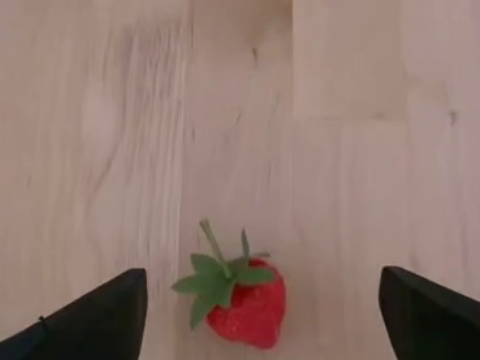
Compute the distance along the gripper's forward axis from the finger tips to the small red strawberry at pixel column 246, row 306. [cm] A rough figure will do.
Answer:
Roughly 2 cm ahead of the tips.
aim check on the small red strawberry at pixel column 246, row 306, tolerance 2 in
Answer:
yes
